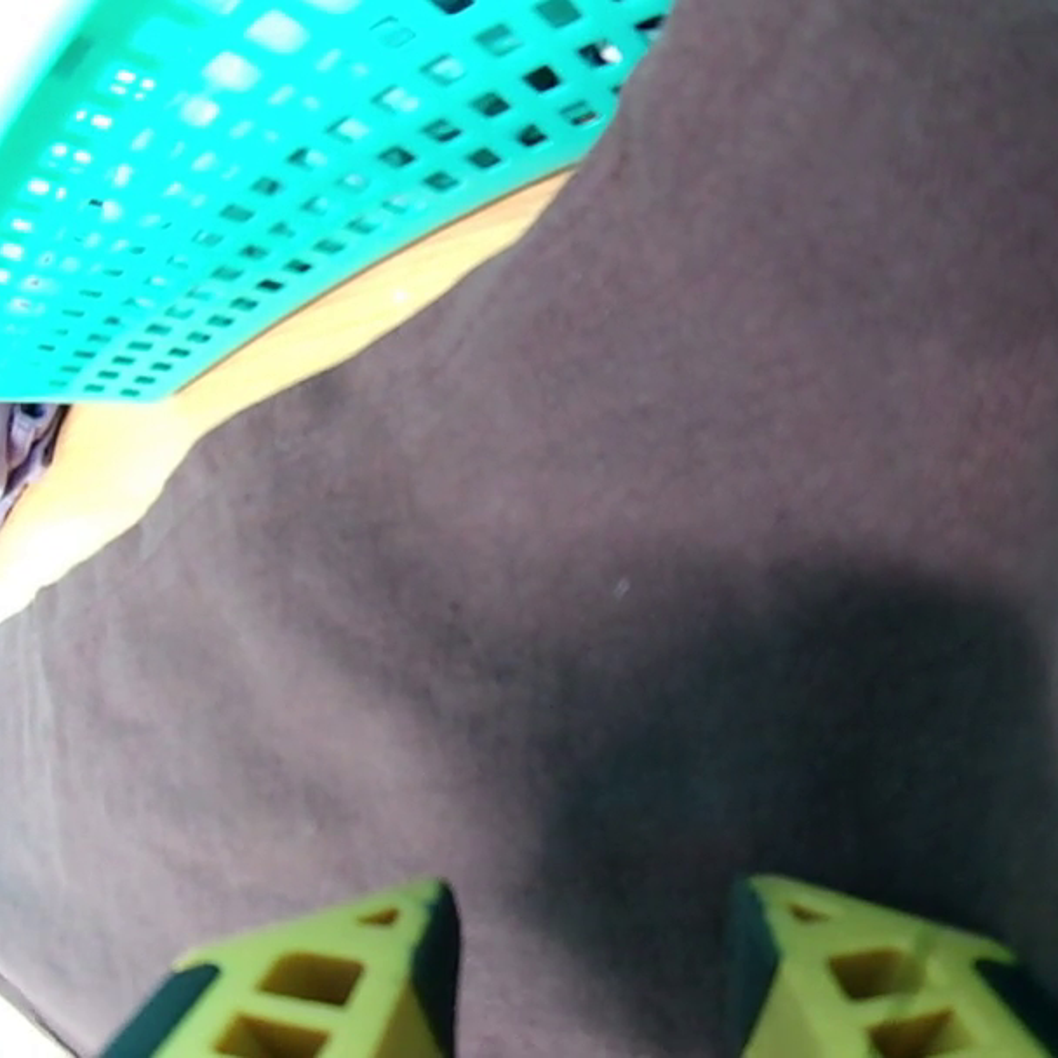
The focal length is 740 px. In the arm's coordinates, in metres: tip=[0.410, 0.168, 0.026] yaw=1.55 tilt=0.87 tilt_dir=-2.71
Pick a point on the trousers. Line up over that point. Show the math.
Trousers: at (665, 521)
Going straight down, the gripper lands at: (642, 897)
Offset right in the image ≈ 0.006 m
Offset up in the image ≈ 0.056 m
Image right, in the arm's axes = (cos(yaw), sin(yaw)) = (cos(1.55), sin(1.55)) = (0.021, 1.000)
Image up, in the arm's axes = (-sin(yaw), cos(yaw)) = (-1.000, 0.021)
Move = offset right × image right + offset up × image up = 0.006 × (0.021, 1.000) + 0.056 × (-1.000, 0.021) = (-0.056, 0.007) m
Goal = tip + move = (0.410, 0.168) + (-0.056, 0.007) = (0.354, 0.175) m
Distance to move = √((-0.056)² + 0.007²) = 0.056 m
Lined up before the move (within 0.02 m)? 0.056 ≥ 0.02, so no
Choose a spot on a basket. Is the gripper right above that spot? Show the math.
Basket: at (263, 157)
Going straight down, the gripper lands at: (642, 897)
Offset right in the image ≈ -0.043 m
Offset up in the image ≈ 0.117 m
Image right, in the arm's axes = (cos(yaw), sin(yaw)) = (cos(1.55), sin(1.55)) = (0.021, 1.000)
Image up, in the arm's axes = (-sin(yaw), cos(yaw)) = (-1.000, 0.021)
Move = offset right × image right + offset up × image up = -0.043 × (0.021, 1.000) + 0.117 × (-1.000, 0.021) = (-0.118, -0.041) m
Goal = tip + move = (0.410, 0.168) + (-0.118, -0.041) = (0.292, 0.127) m
Distance to move = √((-0.118)² + (-0.041)²) = 0.125 m
Lined up (within 0.02 m)? 0.125 ≥ 0.02, so no
